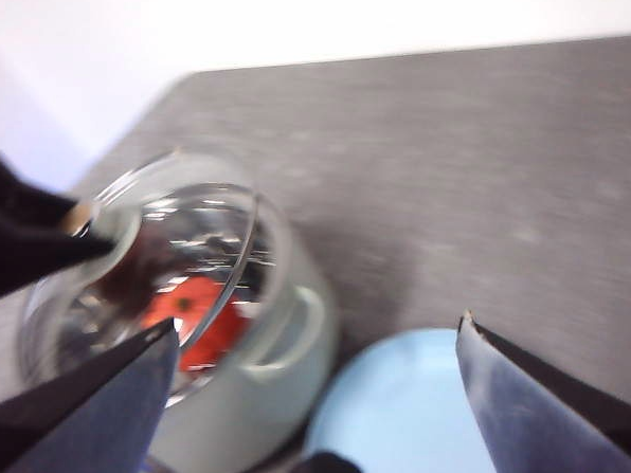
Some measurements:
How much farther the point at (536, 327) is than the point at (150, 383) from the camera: 28 cm.
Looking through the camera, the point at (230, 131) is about 81 cm away.
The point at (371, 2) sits 74 cm from the camera.
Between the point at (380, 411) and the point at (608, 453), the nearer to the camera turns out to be the point at (608, 453).
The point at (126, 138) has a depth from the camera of 94 cm.
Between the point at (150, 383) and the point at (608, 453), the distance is 9 cm.
